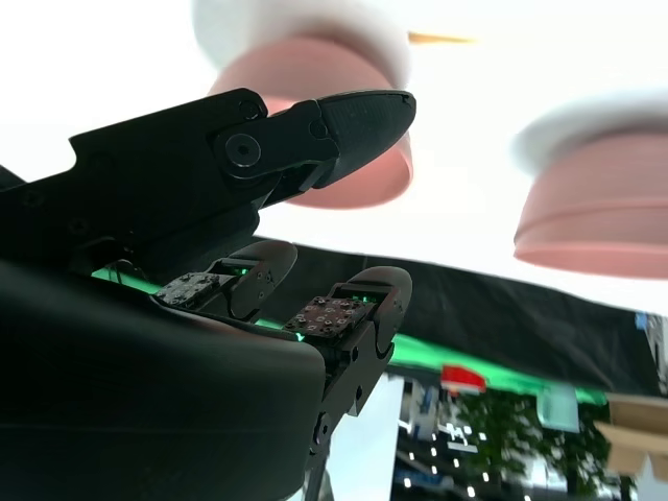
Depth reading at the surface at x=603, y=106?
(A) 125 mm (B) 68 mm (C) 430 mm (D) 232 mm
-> D
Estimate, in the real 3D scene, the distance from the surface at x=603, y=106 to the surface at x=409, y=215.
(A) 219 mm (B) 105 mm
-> A
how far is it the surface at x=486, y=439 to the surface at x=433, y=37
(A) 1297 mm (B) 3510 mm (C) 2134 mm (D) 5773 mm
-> B
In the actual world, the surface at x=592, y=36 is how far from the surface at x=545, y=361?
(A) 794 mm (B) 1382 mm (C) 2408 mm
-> A
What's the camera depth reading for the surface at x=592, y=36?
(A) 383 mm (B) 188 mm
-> B
